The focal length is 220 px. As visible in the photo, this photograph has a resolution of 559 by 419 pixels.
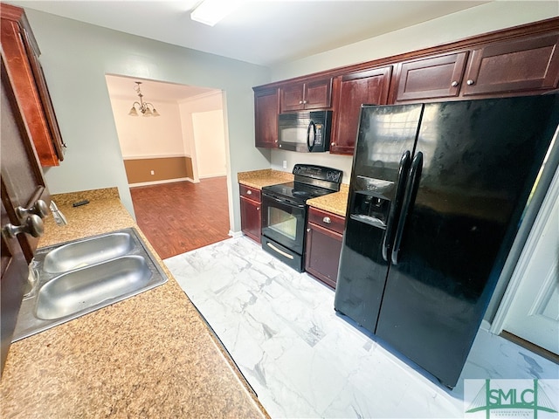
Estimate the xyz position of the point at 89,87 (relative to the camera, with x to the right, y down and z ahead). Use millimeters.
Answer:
(-1684, -1080, 1973)

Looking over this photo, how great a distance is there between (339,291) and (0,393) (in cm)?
184

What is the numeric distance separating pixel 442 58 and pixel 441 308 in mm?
1666

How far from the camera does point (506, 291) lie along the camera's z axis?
5.86 ft

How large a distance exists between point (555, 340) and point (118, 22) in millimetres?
4281

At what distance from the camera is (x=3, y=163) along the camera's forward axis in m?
0.51

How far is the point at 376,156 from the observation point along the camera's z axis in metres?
1.46

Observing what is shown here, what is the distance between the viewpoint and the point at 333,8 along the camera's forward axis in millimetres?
1630

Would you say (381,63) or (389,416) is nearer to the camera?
(389,416)

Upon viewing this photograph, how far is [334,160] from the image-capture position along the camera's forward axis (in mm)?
2658

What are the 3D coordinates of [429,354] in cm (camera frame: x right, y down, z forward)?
(98, 96, 146)

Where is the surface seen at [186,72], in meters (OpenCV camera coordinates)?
(-1.03, -1.51, 2.46)

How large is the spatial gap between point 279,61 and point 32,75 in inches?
95.0

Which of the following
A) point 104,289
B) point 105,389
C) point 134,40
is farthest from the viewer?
point 134,40

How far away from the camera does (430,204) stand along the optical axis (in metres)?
1.29

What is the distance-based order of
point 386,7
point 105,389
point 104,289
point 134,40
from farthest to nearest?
point 134,40
point 386,7
point 104,289
point 105,389

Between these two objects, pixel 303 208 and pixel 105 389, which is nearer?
pixel 105 389

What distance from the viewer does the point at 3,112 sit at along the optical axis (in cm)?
57

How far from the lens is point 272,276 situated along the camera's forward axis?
2.53 metres

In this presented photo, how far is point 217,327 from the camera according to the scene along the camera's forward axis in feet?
6.17

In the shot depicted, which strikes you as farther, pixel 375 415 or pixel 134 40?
pixel 134 40

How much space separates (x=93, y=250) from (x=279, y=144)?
6.87 feet

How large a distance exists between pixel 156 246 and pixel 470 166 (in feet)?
11.3
